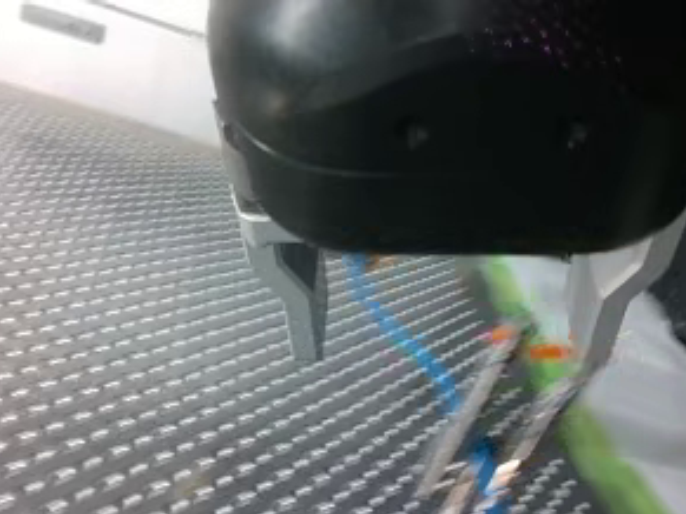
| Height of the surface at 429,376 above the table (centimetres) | 0 |
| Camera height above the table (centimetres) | 24 |
